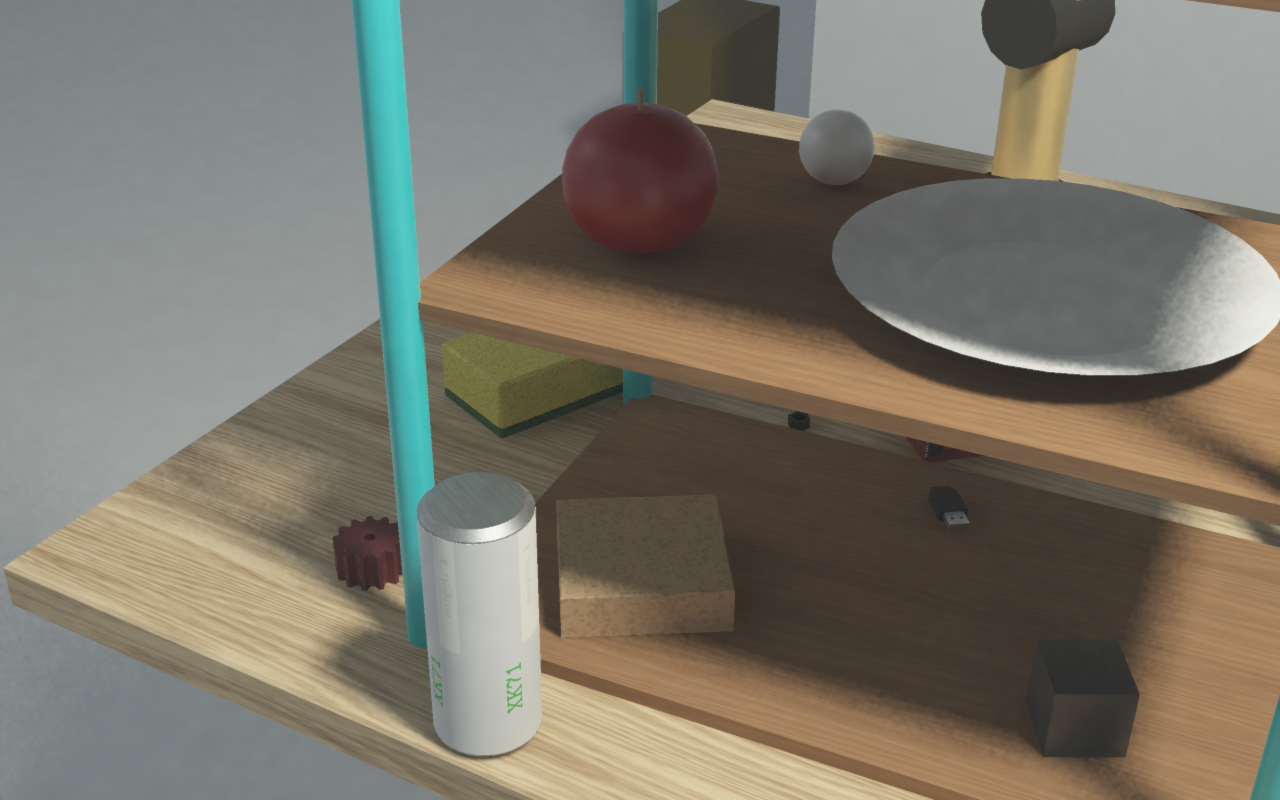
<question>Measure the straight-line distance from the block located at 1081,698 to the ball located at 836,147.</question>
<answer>It's about 11.9 in.</answer>
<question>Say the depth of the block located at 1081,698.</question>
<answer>Roughly 28.5 in from the viewpoint.</answer>
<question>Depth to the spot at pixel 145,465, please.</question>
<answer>101.3 in from the camera.</answer>
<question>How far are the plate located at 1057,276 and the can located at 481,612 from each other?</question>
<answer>The distance is about 12.3 in.</answer>
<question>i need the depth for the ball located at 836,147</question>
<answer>32.1 in or so.</answer>
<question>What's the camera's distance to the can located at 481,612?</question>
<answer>About 27.7 in.</answer>
